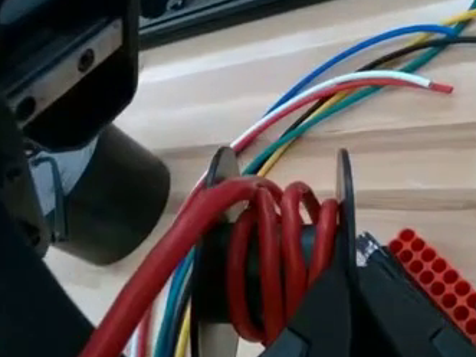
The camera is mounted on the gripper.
Which word wrongly describes where the black cylinder near (117, 197) is relative to the small red ridged block near (475, 315), right or left?
Answer: right
Rotating the image by a full turn, which half holds the black cylinder near (117, 197), right or left?
Answer: left
To approach the small red ridged block near (475, 315), should a gripper at the image's centre head right or left in the picture?
Answer: right
